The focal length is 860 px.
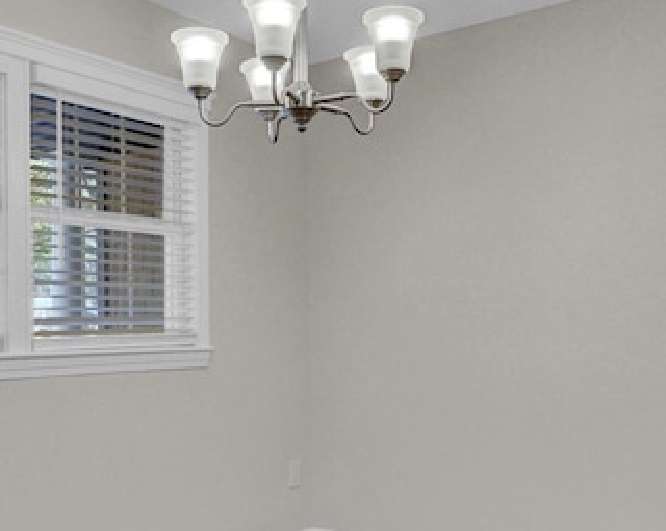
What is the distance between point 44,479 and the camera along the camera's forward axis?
310 cm

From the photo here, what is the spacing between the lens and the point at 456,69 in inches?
158

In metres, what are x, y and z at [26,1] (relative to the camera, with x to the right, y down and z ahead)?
(-1.11, -0.95, 3.15)

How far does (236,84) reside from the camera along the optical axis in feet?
13.5

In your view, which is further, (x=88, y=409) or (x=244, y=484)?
(x=244, y=484)

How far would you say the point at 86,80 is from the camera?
3353mm

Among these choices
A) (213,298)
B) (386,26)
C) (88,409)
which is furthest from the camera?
(213,298)

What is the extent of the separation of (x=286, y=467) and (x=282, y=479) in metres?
0.07

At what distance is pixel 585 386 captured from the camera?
3612 millimetres

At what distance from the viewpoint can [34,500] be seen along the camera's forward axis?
3054mm

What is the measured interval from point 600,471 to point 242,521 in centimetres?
162

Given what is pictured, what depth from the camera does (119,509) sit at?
11.1 ft

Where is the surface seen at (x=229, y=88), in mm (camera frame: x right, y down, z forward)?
(-484, -818, 4077)

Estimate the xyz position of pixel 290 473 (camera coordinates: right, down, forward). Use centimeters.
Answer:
(-22, 105, 428)

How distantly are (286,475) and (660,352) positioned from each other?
73.4 inches

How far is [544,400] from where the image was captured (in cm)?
371

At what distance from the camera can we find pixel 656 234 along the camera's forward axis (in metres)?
3.48

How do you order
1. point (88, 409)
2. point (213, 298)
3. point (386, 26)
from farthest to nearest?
point (213, 298) → point (88, 409) → point (386, 26)

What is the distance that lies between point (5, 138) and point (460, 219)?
1.99 metres

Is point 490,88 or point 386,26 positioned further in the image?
point 490,88

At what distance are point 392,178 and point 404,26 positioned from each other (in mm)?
1944

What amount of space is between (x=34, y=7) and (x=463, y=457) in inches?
102

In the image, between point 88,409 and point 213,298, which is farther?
point 213,298
